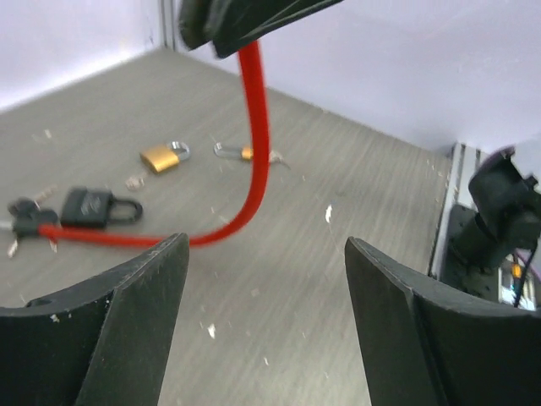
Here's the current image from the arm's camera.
**depth of the spot at (x=144, y=317)**
Approx. 9.8cm.

**Please tell me whether the spot at (x=51, y=70) or the spot at (x=157, y=26) is farther from the camera.**
The spot at (x=157, y=26).

**Tell me the distance from the camera to the spot at (x=83, y=385).**
Approx. 7.1cm.

